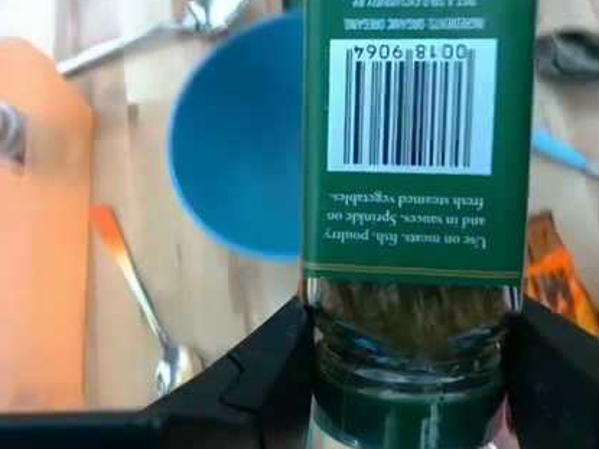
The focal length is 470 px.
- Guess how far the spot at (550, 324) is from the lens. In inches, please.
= 3.2
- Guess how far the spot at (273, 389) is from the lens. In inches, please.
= 2.6
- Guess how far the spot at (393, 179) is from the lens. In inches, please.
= 3.1
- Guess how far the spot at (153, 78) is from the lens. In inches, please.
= 15.0
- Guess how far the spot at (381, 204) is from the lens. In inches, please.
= 3.2
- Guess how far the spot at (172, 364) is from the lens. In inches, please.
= 12.1
